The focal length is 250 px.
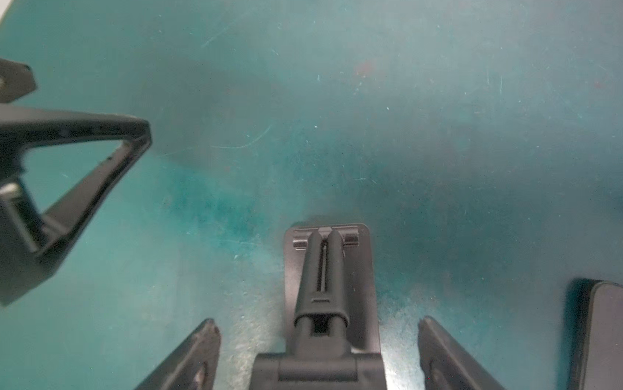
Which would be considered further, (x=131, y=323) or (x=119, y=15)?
(x=119, y=15)

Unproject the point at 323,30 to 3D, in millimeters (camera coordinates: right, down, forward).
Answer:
(12, -154, 245)

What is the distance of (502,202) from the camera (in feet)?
0.640

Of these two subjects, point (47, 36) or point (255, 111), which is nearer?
point (255, 111)

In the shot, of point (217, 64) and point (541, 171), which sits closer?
point (541, 171)

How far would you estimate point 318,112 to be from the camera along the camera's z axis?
22.8 cm

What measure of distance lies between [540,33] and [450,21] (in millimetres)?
78

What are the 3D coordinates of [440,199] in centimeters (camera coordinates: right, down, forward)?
(10.6, 0.3, 20.1)

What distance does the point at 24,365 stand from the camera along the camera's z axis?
21.7cm

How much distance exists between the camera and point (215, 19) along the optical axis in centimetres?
26.3

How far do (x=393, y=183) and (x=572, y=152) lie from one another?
144 millimetres

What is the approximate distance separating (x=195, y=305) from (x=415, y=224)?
0.631 feet

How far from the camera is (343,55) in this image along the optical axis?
237 mm

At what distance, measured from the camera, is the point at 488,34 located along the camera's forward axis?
0.730ft

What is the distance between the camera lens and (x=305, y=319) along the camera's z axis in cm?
11.0

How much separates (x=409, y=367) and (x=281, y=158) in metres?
0.184

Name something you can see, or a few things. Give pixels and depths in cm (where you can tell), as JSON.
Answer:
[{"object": "black stand", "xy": [325, 279], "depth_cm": 13.6}, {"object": "flat phone", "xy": [618, 352]}]

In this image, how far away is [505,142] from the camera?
8.00 inches
